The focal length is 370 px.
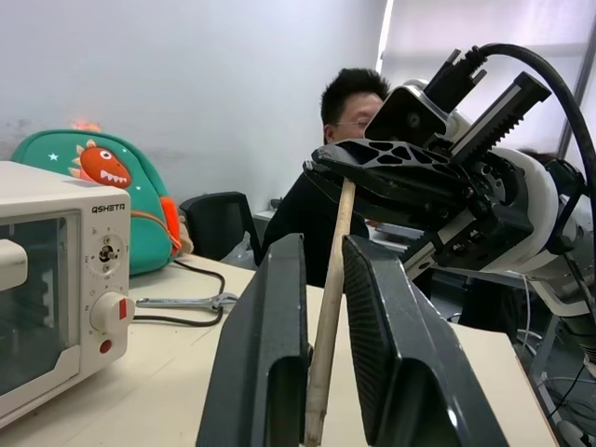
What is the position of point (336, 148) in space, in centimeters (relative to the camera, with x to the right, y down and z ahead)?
(1.6, -3.1, 14.6)

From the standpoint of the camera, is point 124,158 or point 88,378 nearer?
point 88,378

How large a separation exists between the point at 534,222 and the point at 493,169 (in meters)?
0.033

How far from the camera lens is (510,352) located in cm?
56.8

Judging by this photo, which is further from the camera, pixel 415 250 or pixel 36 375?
pixel 36 375

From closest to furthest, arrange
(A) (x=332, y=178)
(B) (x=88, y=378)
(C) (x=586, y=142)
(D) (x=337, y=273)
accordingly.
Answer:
(D) (x=337, y=273) → (A) (x=332, y=178) → (C) (x=586, y=142) → (B) (x=88, y=378)

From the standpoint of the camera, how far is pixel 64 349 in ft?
1.032

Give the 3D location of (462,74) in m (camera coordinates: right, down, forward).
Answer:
(0.092, -0.084, 0.199)

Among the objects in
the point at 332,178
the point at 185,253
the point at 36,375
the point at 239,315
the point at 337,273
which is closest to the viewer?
the point at 239,315

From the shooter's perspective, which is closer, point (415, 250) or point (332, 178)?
point (332, 178)

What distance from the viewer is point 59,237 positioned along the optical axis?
0.936 ft

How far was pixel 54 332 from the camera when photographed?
0.304 metres

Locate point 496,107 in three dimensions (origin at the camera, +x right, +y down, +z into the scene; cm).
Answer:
(9.9, -5.9, 17.8)

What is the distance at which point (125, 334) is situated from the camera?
0.363m

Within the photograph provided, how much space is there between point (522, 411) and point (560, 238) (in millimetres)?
347

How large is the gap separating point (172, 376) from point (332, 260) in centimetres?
36.7

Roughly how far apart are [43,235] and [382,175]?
0.259m

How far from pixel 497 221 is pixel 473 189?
1.9cm

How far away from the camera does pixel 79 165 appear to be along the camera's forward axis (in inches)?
23.39

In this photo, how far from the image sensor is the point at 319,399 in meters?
0.077

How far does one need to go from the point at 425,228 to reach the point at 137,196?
565 mm

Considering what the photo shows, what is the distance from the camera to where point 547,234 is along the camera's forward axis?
18.3 centimetres

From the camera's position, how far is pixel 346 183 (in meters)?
0.141
